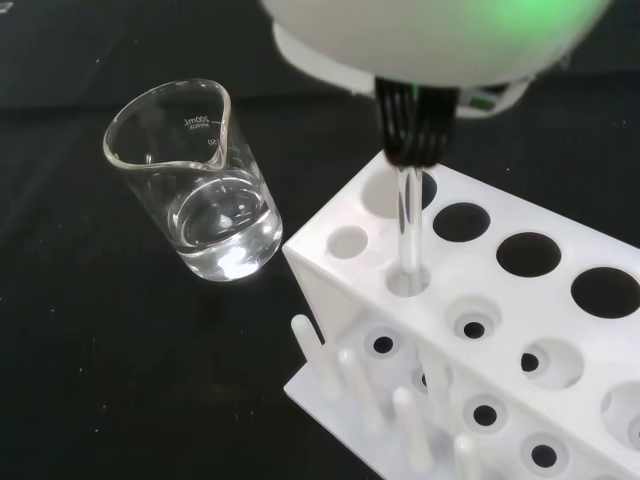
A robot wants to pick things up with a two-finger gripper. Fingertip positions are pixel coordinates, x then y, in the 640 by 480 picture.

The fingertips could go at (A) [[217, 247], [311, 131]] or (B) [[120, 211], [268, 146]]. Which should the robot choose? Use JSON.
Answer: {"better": "B", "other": "slips"}

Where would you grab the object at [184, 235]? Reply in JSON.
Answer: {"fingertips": [[113, 203], [264, 124]]}

